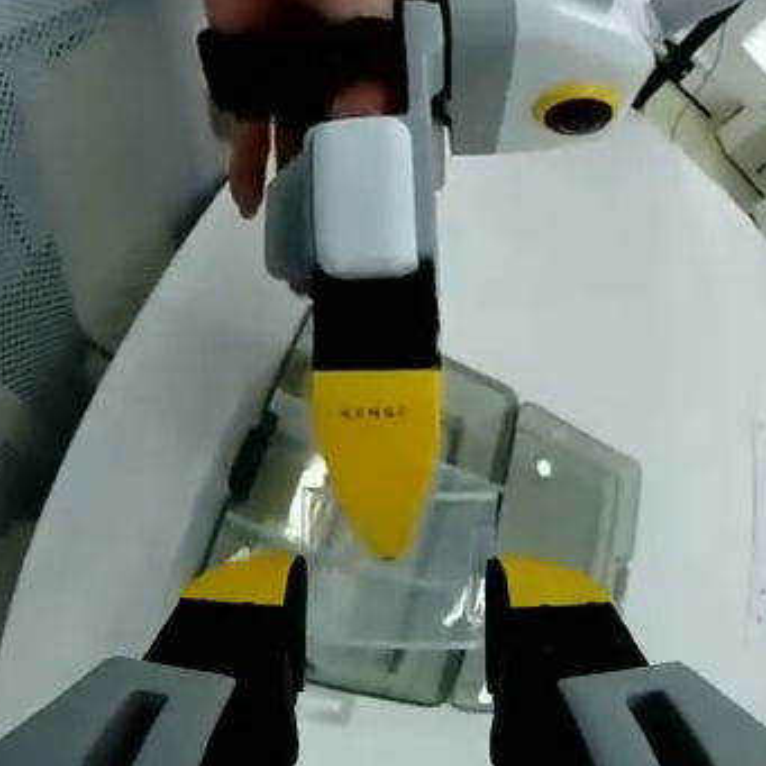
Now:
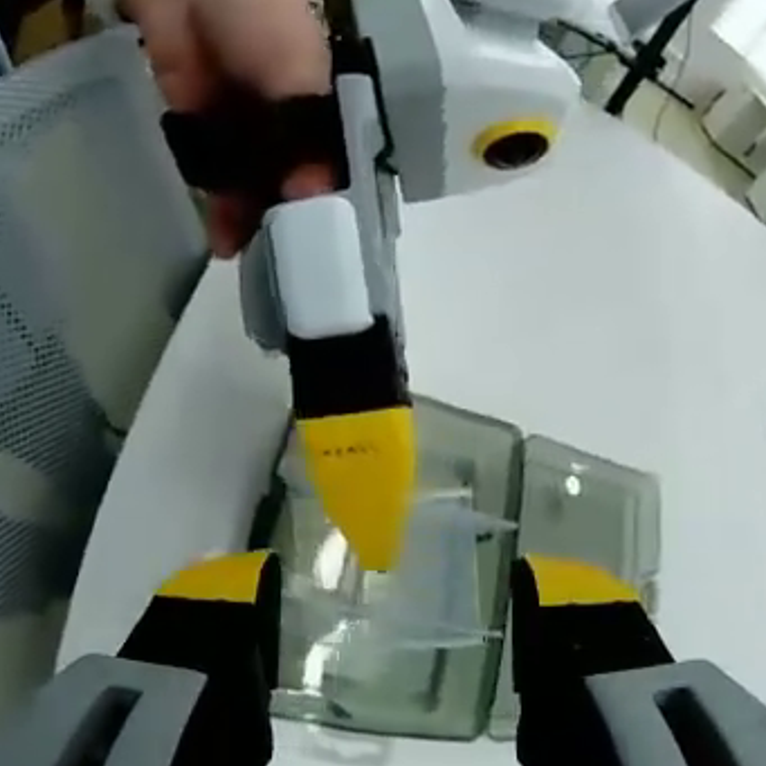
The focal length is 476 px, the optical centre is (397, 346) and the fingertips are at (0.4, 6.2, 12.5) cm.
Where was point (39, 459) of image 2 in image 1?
[18, 374]
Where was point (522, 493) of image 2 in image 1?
[510, 458]
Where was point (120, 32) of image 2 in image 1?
out of view
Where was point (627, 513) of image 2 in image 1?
[607, 494]
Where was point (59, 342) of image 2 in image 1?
[57, 251]
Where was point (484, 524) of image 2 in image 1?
[469, 484]
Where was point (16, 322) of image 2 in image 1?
[17, 224]
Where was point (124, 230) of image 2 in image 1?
[137, 150]
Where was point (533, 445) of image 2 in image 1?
[526, 413]
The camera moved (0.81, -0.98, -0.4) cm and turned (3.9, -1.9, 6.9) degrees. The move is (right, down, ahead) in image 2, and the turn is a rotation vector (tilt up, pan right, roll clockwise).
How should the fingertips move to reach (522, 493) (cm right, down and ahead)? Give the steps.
Match in image 1: (510, 458)
Lens distortion: too large to triangulate
Depth ≈ 22.6 cm
Right of the camera ≈ 6.3 cm
Down from the camera ≈ 7.4 cm
From the fingertips = (right, down, depth) − fingertips = (6.3, 7.4, 22.6) − (0.4, 6.2, 12.5) = (5.9, 1.2, 10.1) cm
Between the fingers? no
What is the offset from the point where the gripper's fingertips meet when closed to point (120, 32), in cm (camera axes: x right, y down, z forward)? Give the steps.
Match in image 1: out of view, so can't triangulate
Depth ≈ 16.4 cm
Right of the camera ≈ -13.4 cm
Down from the camera ≈ -15.3 cm
From the fingertips = (right, down, depth) − fingertips = (-13.4, -15.3, 16.4) − (0.4, 6.2, 12.5) = (-13.8, -21.5, 3.9) cm
Between the fingers? no
